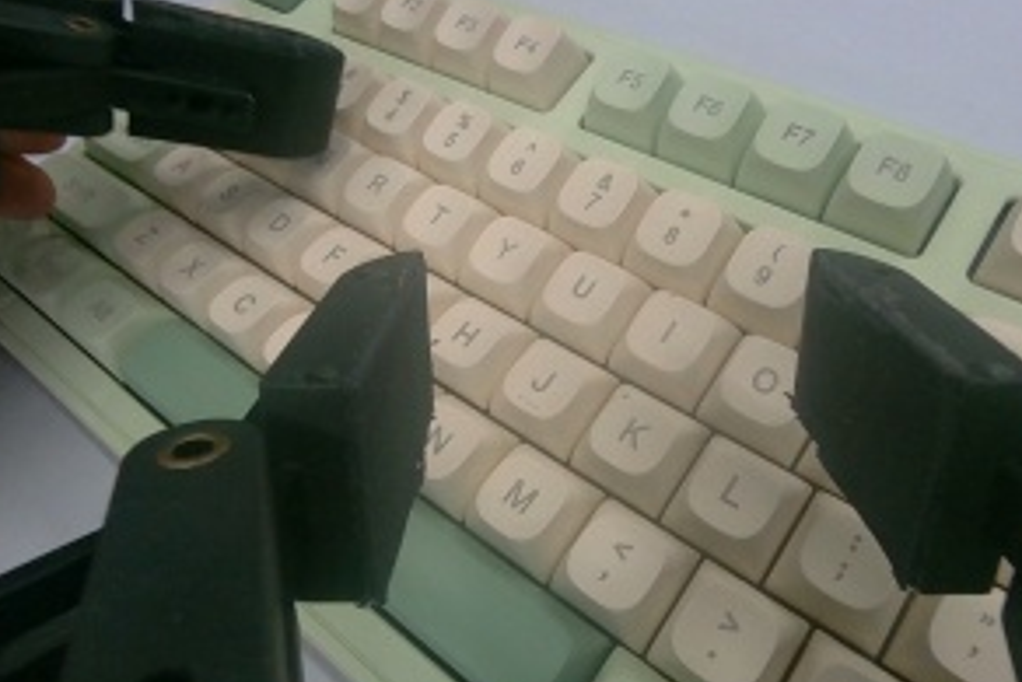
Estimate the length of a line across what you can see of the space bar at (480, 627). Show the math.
Real size ≈ 1.7 cm
Opposite edges: (451, 667), (520, 574)
Apparent size = √((520 − 451)² + (667 − 574)²) = 116 px
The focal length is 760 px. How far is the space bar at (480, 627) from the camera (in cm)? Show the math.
Distance from the camera = focal length × real size / apparent size = 760 × 1.7 / 116 = 11.1 cm
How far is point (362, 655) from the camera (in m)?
0.124
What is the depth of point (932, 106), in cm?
19.2
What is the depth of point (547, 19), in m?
0.174
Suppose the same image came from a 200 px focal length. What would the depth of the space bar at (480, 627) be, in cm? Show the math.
Distance from the camera = focal length × real size / apparent size = 200 × 1.7 / 116 = 2.9 cm
